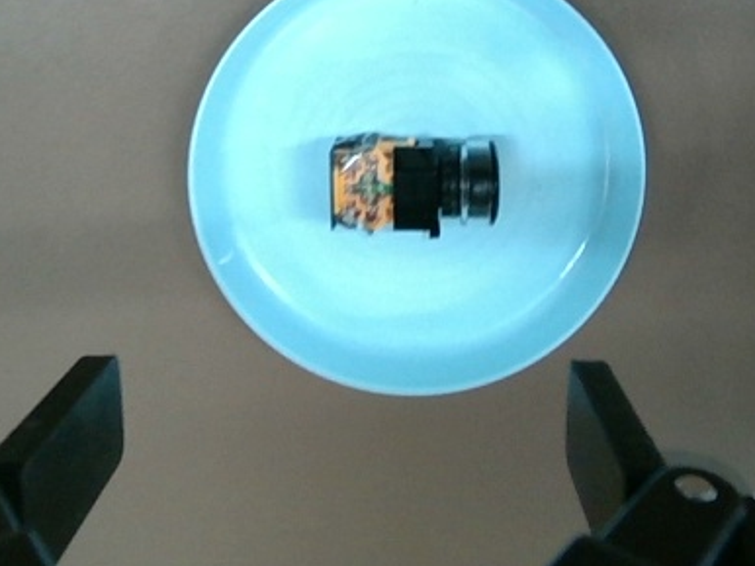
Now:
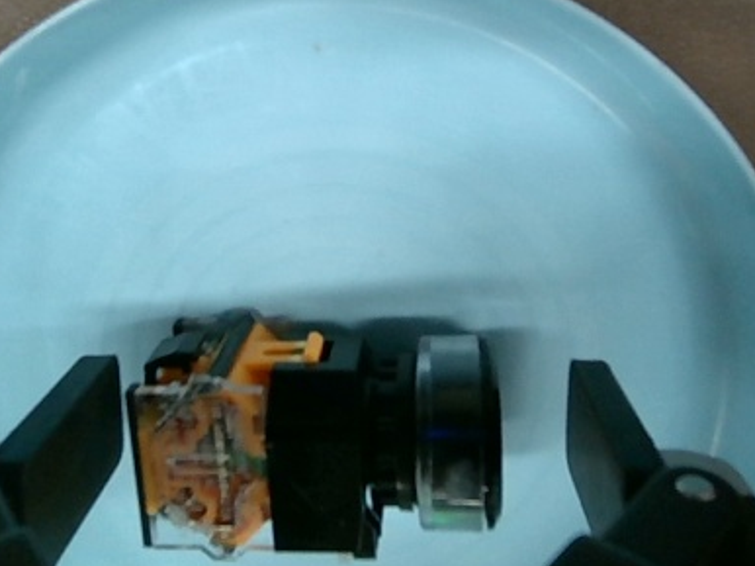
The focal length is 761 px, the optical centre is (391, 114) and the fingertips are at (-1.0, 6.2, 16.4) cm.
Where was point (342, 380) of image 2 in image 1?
[427, 151]
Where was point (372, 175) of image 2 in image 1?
[437, 64]
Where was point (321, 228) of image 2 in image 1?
[412, 89]
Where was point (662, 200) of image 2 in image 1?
[576, 79]
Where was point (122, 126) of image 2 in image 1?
[315, 38]
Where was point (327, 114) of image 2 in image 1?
[417, 34]
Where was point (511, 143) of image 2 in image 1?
[505, 51]
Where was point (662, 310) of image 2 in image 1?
[576, 133]
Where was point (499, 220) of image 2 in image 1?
[497, 87]
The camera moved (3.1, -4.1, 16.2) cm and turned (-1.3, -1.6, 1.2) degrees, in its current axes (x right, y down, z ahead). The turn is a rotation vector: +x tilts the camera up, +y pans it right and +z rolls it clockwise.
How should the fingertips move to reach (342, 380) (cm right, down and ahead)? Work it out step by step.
Match in image 1: (427, 151)
Lens distortion: small
Corrected for the turn = (427, 151) rotated by (1.3, 1.6, -1.2) degrees = (449, 133)
Disparity in y = 133 - 380 = -247 px
Pixels from centre = 133 - 114 = 19 px
Depth = (focal length * move down - pixels from centre * move ahead) / disparity = (761 * (-4.1) - 19 * 16.2) / (-247) = (-3120.1 - 307.8) / (-247) = -3427.9 / (-247) = 13.9 cm
Right of the camera = (x - centre x) * depth / focal length = (342 - 391) * 13.9 / 761 = -0.9 cm
Down from the camera = (y - centre y) * depth / focal length = (380 - 114) * 13.9 / 761 = 4.9 cm
Offset = (right, down, depth) - fingertips = (-0.9, 4.9, 13.9) - (-1.0, 6.2, 16.4) = (0.1, -1.3, -2.5) cm
Between the fingers? maybe
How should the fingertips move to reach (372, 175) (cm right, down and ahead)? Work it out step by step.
Match in image 1: (437, 64)
Lens distortion: small
Corrected for the turn = (437, 64) rotated by (1.3, 1.6, -1.2) degrees = (457, 45)
Disparity in y = 45 - 175 = -130 px
Pixels from centre = 45 - 114 = -69 px
Depth = (focal length * move down - pixels from centre * move ahead) / disparity = (761 * (-4.1) - (-69) * 16.2) / (-130) = (-3120.1 - (-1117.8)) / (-130) = -2002.3 / (-130) = 15.4 cm
Right of the camera = (x - centre x) * depth / focal length = (372 - 391) * 15.4 / 761 = -0.4 cm
Down from the camera = (y - centre y) * depth / focal length = (175 - 114) * 15.4 / 761 = 1.2 cm
Offset = (right, down, depth) - fingertips = (-0.4, 1.2, 15.4) - (-1.0, 6.2, 16.4) = (0.6, -5.0, -1.0) cm
Between the fingers? no
